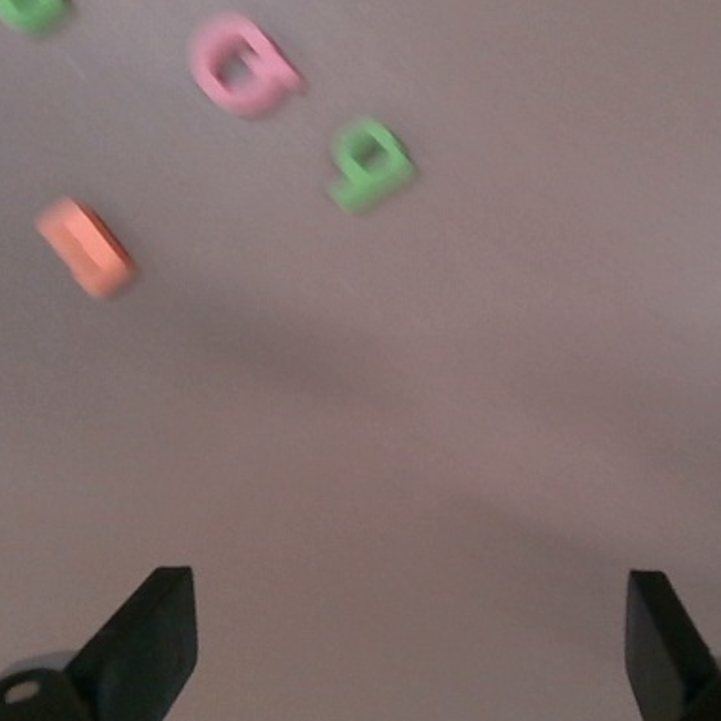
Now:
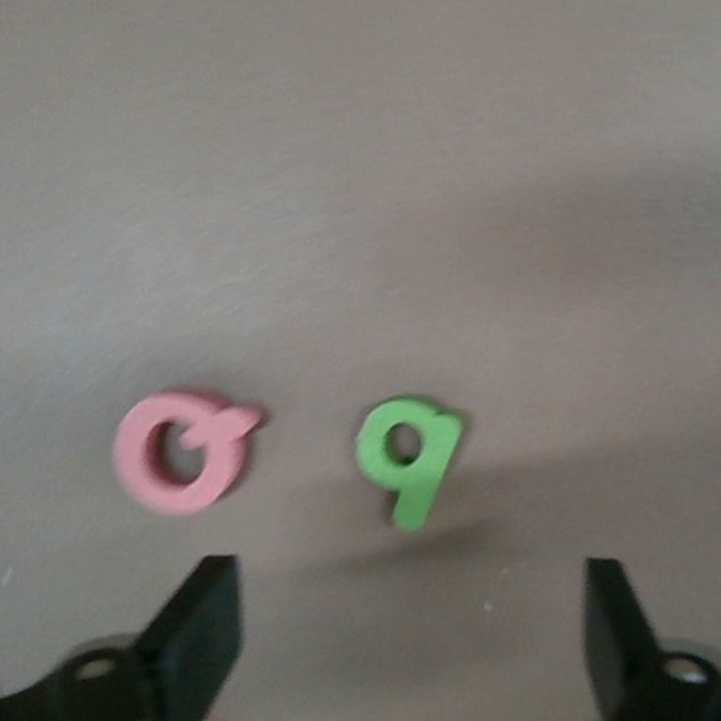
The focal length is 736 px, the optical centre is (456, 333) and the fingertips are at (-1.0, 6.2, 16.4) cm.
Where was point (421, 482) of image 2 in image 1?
[369, 189]
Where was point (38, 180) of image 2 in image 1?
out of view
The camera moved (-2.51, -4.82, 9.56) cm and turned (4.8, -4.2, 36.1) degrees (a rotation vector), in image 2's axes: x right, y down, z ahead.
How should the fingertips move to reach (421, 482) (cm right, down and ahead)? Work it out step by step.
Same point in image 1: (369, 189)
Lens distortion: small
Without the rotation = (369, 189) rotated by (-4.8, 4.2, -36.1) degrees = (372, 310)
Parallax in y = 310 - 482 = -172 px
Pixels from centre = 310 - 333 = -23 px
Depth = (focal length * move down - pixels from centre * move ahead) / parallax = (736 * (-4.82) - (-23) * 9.56) / (-172) = (-3547.52 - (-219.88)) / (-172) = -3327.64 / (-172) = 19.3 cm
Right of the camera = (x - centre x) * depth / focal length = (421 - 456) * 19.3 / 736 = -0.9 cm
Down from the camera = (y - centre y) * depth / focal length = (482 - 333) * 19.3 / 736 = 3.9 cm
From the fingertips = (right, down, depth) - fingertips = (-0.9, 3.9, 19.3) - (-1.0, 6.2, 16.4) = (0.1, -2.3, 2.9) cm
Is that point where the fingertips would close? no
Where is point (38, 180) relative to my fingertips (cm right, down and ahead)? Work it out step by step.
Same point in image 1: out of view, so can't triangulate
Depth by eye: about 19.5 cm
Right of the camera = (x - centre x) * depth / focal length = (38 - 456) * 19.5 / 736 = -11.1 cm
Down from the camera = (y - centre y) * depth / focal length = (180 - 333) * 19.5 / 736 = -4.1 cm
From the fingertips = (right, down, depth) - fingertips = (-11.1, -4.1, 19.5) - (-1.0, 6.2, 16.4) = (-10.1, -10.3, 3.1) cm
Is that point where the fingertips would close? no
